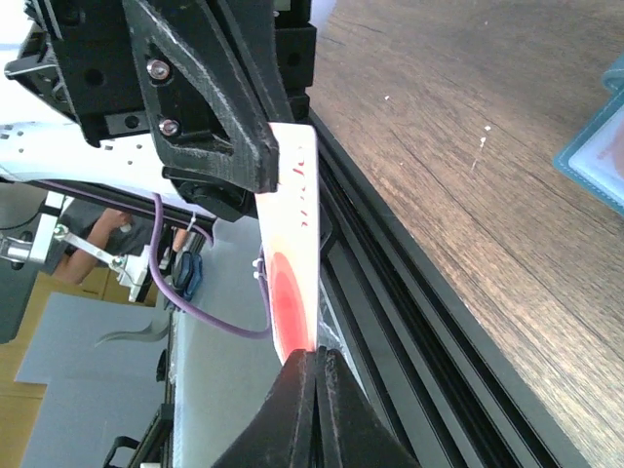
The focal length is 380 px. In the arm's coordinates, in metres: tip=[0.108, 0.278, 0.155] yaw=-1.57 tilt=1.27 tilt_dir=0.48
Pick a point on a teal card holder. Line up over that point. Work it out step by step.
Teal card holder: at (592, 160)
Where the gripper would land: (598, 419)
Gap right in the image ≈ 0.045 m
Gap up in the image ≈ 0.107 m
Image right, in the arm's axes = (cos(yaw), sin(yaw)) = (cos(-1.57), sin(-1.57)) = (0.001, -1.000)
Image up, in the arm's axes = (-sin(yaw), cos(yaw)) = (1.000, 0.001)
Move = gap right · image right + gap up · image up = 0.045 · (0.001, -1.000) + 0.107 · (1.000, 0.001) = (0.107, -0.045) m
Goal = tip + move = (0.108, 0.278) + (0.107, -0.045) = (0.215, 0.233) m
Distance to move = √(0.107² + (-0.045)²) = 0.116 m
Lined up already (within 0.02 m)? 0.116 ≥ 0.02, so no
